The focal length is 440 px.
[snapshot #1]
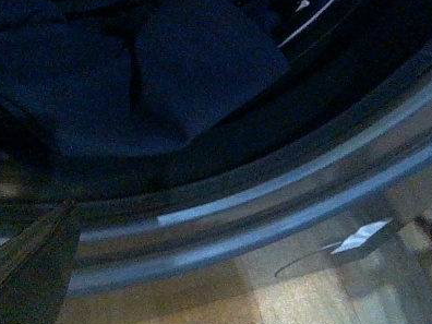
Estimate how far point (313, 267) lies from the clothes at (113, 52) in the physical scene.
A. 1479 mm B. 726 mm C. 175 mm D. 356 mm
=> D
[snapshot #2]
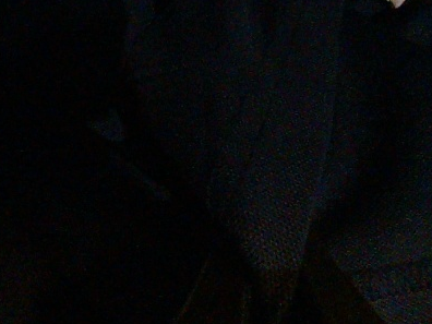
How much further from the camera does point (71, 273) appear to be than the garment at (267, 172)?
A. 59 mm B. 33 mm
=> B
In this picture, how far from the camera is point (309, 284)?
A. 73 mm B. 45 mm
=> A
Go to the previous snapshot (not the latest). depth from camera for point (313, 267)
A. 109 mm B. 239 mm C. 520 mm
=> C
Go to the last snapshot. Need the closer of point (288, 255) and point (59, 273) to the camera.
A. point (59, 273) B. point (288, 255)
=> B
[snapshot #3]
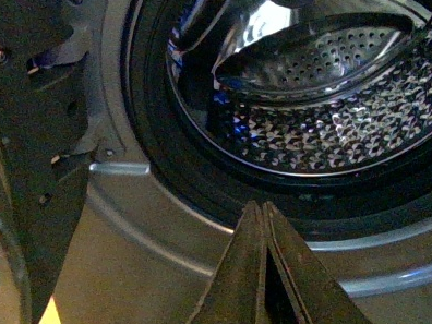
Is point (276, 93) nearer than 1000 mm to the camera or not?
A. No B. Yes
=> B
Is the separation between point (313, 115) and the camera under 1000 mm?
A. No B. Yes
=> B
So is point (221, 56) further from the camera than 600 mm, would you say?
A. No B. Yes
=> B
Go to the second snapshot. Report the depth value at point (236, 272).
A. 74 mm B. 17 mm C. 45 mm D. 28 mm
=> A
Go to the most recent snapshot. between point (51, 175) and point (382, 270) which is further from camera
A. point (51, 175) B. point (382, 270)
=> B
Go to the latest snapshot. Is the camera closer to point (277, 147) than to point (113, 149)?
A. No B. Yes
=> A
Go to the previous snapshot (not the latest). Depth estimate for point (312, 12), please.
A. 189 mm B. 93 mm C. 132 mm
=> C
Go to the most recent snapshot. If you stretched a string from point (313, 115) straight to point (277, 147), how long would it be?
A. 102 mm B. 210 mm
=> A
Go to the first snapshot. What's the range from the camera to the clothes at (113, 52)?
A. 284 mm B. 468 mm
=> A
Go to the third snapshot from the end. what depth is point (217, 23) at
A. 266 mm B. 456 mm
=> A
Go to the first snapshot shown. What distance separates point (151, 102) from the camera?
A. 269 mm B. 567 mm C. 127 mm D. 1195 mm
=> A
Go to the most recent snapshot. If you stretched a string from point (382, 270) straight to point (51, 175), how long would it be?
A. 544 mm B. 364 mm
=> B
